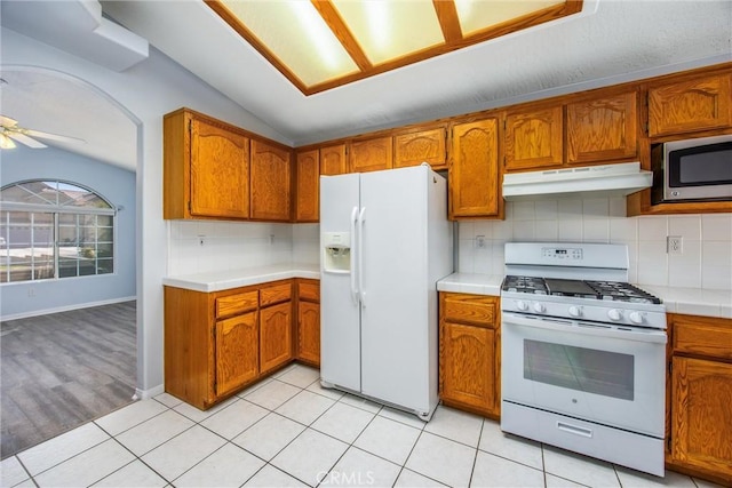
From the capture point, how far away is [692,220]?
1888 millimetres

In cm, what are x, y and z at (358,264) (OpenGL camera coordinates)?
(-6, -15, -217)

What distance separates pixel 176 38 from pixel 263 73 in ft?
1.99

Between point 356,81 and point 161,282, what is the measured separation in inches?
89.7

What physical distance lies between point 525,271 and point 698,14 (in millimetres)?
1702

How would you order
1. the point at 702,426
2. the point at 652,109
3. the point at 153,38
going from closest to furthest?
the point at 702,426, the point at 652,109, the point at 153,38

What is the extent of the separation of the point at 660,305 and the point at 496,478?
1220 millimetres

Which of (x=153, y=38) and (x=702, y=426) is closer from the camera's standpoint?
(x=702, y=426)

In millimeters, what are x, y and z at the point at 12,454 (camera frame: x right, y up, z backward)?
(-2033, -1208, -1665)

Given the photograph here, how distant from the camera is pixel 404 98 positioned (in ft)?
8.25

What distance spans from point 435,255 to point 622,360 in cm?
116

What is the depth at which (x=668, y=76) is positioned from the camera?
1.71 m

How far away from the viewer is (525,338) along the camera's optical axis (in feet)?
5.74

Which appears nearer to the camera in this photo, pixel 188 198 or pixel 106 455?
pixel 106 455

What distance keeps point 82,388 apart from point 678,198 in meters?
4.44

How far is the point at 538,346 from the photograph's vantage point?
68.1 inches

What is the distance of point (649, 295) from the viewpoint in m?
1.58

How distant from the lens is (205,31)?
6.55 ft

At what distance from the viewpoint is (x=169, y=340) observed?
232 cm

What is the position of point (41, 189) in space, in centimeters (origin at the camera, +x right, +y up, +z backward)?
(-532, 90, -475)

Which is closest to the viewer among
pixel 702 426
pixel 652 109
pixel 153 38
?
pixel 702 426

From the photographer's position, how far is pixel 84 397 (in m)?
2.28

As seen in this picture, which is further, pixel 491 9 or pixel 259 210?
pixel 259 210
